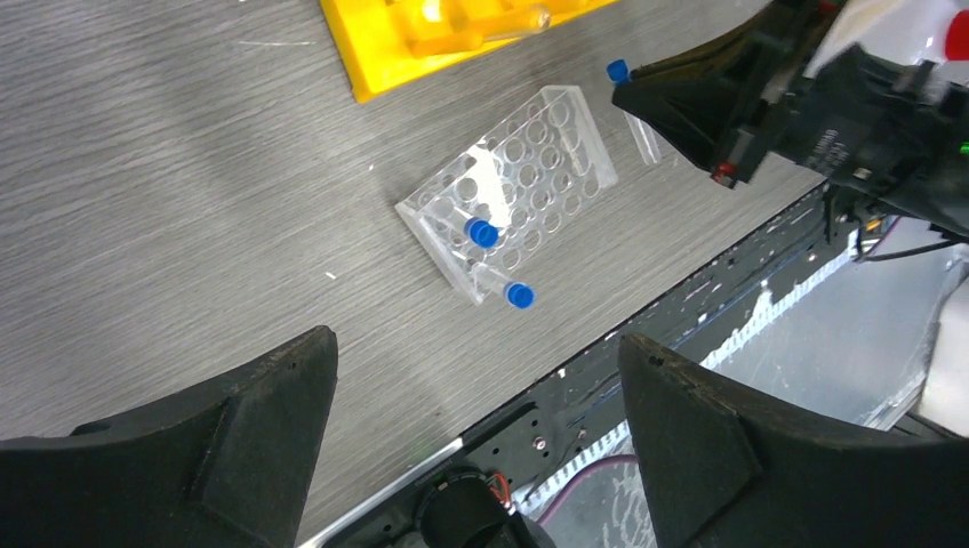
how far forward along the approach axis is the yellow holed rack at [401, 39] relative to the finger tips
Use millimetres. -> Still 185mm.
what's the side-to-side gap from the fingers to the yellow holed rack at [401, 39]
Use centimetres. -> 4.2cm left to line up with the yellow holed rack at [401, 39].
